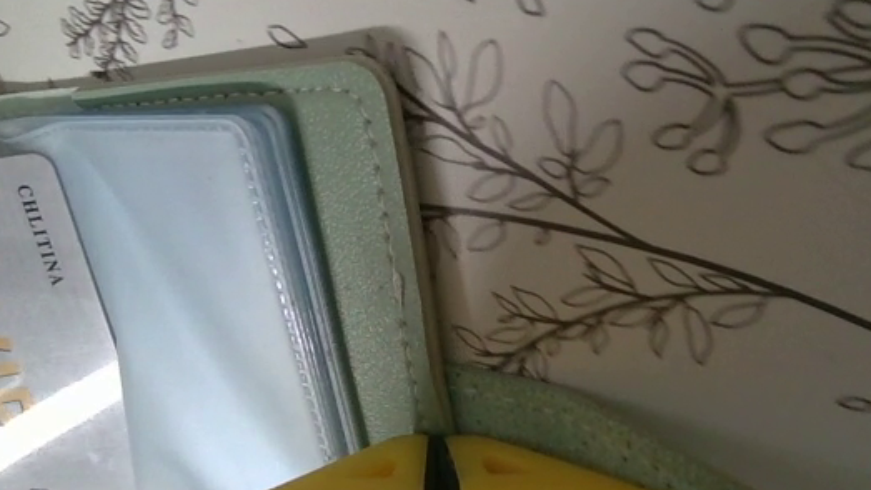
(1) Please estimate the fingertips' distance from the card holder seen at 190,214. Round it.
Solution: roughly 5 cm
(2) vertical offset, wrist-cam image, gripper line to the thin credit card seen at 14,460
Round it.
Solution: 2 cm down relative to the gripper axis.
(3) The thin credit card seen at 14,460: how far in front of the fingers, along the direction the hand points? Round it.
Solution: 2 cm along the approach axis.
(4) left or right for the thin credit card seen at 14,460
Solution: Easy: left.
